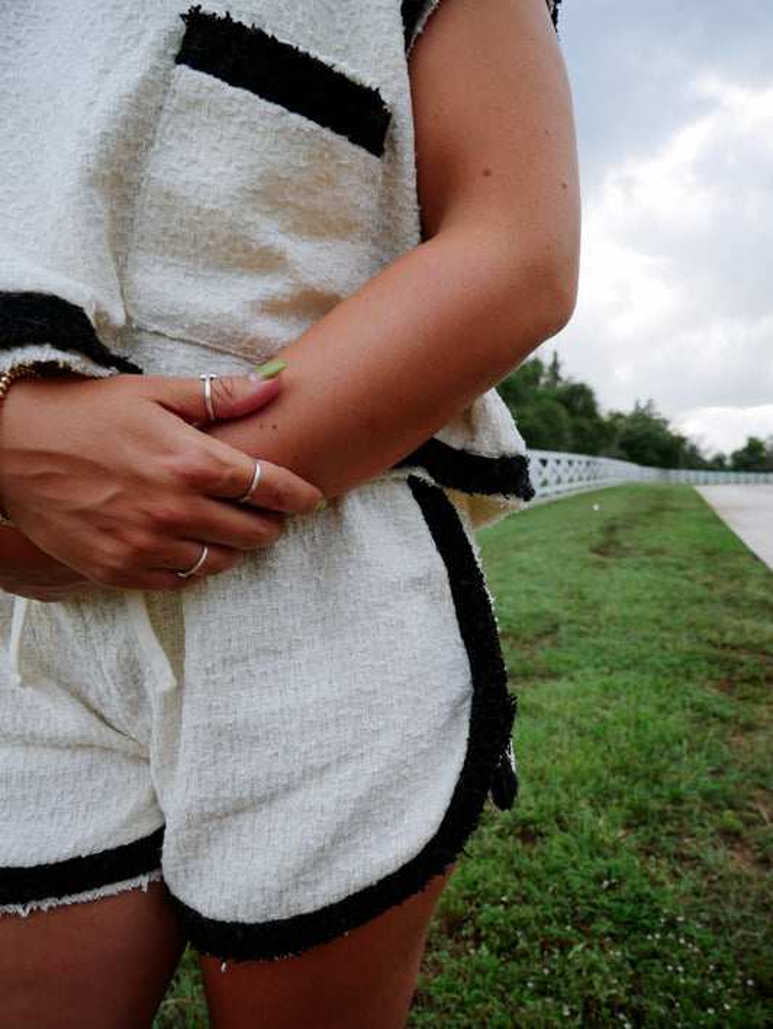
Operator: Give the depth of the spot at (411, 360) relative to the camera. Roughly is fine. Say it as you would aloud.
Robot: Fifteen inches.
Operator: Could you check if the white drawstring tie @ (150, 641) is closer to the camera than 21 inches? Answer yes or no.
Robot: Yes.
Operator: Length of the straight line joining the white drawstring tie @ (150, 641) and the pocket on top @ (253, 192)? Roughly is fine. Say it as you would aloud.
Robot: Nine inches.
